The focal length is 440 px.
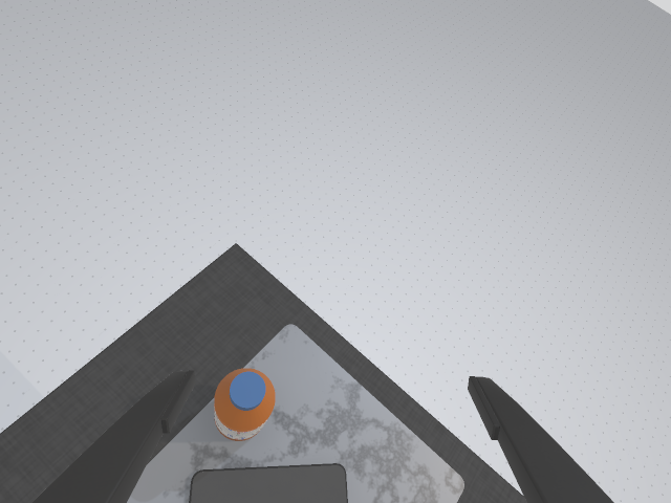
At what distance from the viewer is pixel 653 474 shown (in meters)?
1.490

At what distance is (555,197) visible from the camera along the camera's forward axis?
2.064 m

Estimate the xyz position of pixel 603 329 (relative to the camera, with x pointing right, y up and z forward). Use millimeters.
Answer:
(1074, -313, 1745)

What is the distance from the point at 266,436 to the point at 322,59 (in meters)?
2.050

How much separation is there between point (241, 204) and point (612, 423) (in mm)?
1555

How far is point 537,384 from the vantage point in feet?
5.099

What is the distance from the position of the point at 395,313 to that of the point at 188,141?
3.421ft

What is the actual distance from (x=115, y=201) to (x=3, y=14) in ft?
3.497

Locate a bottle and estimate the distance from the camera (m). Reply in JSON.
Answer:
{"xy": [243, 403], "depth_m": 0.361}

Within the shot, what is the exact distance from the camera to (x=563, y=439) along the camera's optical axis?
4.837 ft

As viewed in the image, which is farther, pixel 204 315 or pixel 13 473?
pixel 204 315

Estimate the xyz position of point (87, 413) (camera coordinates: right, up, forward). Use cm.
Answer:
(-24.8, -16.2, 43.5)

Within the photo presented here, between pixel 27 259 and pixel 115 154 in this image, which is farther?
pixel 115 154

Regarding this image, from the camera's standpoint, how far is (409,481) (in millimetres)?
474

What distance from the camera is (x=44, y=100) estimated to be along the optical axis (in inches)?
65.01

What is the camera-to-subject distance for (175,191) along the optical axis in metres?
1.591

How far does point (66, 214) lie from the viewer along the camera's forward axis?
144.9 cm

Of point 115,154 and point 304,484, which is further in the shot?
point 115,154
